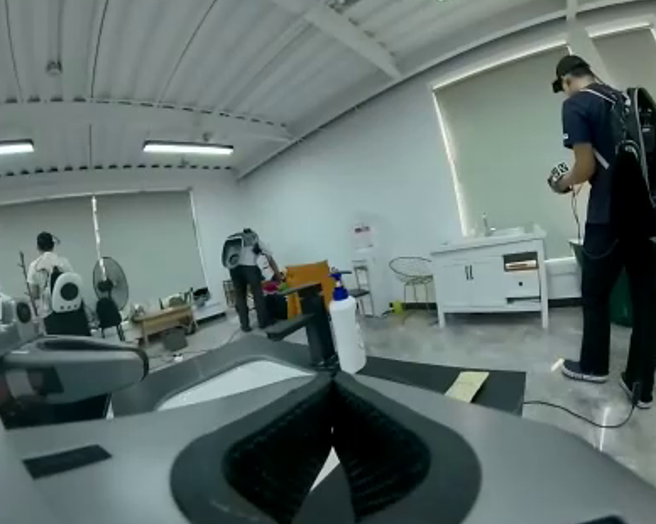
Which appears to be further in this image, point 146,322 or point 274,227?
point 274,227

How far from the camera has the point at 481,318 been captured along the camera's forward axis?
230.1 cm

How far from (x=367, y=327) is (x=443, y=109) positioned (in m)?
2.63

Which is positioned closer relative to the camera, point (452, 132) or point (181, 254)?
point (452, 132)

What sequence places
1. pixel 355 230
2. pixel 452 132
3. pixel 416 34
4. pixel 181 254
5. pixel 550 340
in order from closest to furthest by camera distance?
pixel 550 340 < pixel 416 34 < pixel 452 132 < pixel 355 230 < pixel 181 254

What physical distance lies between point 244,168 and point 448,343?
4.57m

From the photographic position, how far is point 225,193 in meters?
4.80

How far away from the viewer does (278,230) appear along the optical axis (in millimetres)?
4471

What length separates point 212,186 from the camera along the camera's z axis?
4.61 meters

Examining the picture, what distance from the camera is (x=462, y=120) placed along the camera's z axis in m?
2.35

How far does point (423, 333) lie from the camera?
2330 millimetres

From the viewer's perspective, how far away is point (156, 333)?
3658 mm

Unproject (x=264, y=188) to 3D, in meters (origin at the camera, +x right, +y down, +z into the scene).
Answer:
(-1.178, -1.356, 4.535)

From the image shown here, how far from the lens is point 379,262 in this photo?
3.28 metres

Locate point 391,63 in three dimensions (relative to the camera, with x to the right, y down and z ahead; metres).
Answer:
(0.678, -2.131, 2.258)

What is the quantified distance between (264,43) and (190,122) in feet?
4.38

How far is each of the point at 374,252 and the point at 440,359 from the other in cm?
168.2

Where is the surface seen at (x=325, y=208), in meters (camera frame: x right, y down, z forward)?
(-0.038, -0.785, 3.705)

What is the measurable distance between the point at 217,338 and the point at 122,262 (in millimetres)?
2164

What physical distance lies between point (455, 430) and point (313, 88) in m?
3.43

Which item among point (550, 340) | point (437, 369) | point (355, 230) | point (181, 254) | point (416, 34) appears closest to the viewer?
point (437, 369)

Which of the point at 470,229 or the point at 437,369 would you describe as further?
the point at 470,229

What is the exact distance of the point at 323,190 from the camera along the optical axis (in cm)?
365.9
